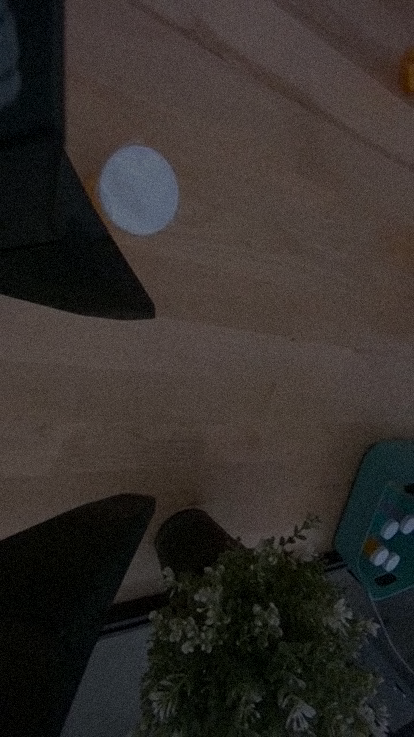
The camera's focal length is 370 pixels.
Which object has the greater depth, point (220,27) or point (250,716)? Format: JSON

{"estimate": "point (220,27)"}

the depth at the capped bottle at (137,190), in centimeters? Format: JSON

{"estimate_cm": 20.1}

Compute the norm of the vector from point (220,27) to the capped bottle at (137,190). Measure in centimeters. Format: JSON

{"estimate_cm": 15.3}

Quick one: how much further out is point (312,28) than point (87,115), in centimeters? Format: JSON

{"estimate_cm": 4.7}

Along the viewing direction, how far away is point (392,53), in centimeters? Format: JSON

{"estimate_cm": 32.0}

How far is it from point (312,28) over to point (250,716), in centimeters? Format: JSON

{"estimate_cm": 46.9}

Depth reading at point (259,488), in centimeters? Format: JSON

{"estimate_cm": 42.3}

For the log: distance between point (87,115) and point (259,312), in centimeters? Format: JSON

{"estimate_cm": 19.8}

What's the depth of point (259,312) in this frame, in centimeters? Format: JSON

{"estimate_cm": 34.4}

